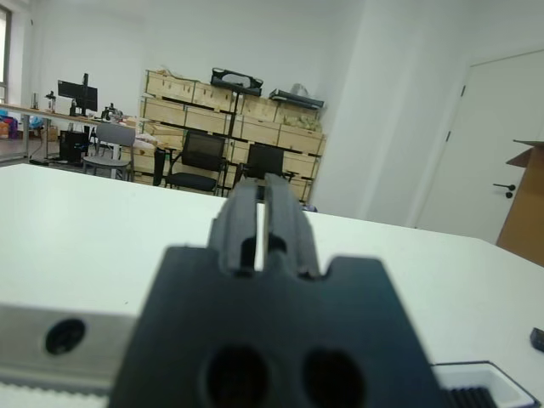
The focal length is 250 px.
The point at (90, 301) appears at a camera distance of 0.23 meters.
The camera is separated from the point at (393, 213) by 2.79 meters.
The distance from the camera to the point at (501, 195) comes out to 1.92 meters.
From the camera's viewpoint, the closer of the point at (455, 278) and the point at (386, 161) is the point at (455, 278).
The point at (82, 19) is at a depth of 3.00 meters.
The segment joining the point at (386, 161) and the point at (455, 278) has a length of 2.50 meters.
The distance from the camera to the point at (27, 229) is 0.34 meters.
